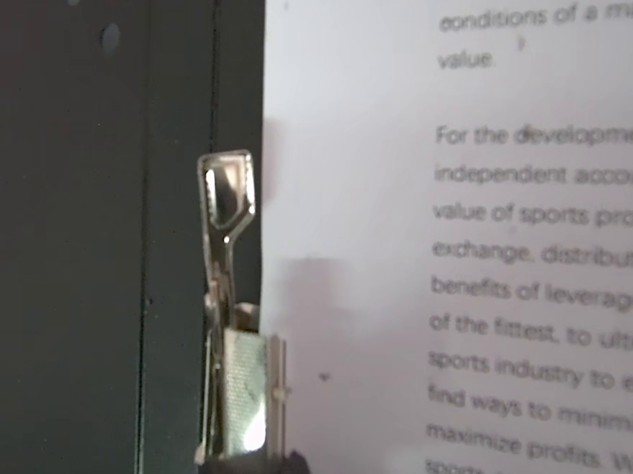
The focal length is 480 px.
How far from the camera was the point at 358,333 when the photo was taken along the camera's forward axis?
101mm

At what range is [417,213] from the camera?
0.317ft

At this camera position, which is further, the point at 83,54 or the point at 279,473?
the point at 83,54

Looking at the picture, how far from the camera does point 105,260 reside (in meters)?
0.130

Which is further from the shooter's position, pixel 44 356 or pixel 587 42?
pixel 44 356

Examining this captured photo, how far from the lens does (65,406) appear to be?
13.9 cm

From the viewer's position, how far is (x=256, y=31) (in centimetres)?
10.9

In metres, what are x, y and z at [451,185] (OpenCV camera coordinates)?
(0.025, -0.009, 0.095)

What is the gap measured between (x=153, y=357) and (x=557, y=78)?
0.110 metres

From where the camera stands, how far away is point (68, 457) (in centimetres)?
14.0

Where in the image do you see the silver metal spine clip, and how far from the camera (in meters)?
(225,195), 0.101 meters

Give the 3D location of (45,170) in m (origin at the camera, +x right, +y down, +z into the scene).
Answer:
(-0.083, -0.019, 0.136)

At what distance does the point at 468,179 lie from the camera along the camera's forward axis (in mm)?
94

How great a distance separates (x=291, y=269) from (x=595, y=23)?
0.226 ft

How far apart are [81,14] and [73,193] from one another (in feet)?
0.160

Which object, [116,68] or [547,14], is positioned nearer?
[547,14]

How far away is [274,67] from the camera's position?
10.5cm
